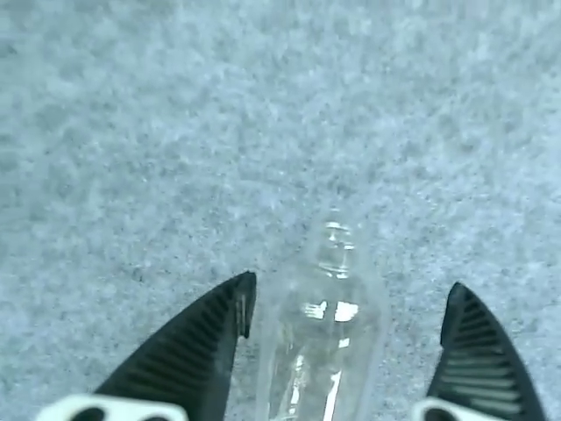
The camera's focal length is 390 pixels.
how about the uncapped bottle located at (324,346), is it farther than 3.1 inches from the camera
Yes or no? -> Yes
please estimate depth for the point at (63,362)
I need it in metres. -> Approximately 0.171 metres
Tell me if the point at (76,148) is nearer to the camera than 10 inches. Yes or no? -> Yes
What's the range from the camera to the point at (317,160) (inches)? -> Approximately 5.2 inches
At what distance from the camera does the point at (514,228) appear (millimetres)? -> Approximately 140 millimetres
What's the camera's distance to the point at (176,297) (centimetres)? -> Approximately 15.5 centimetres
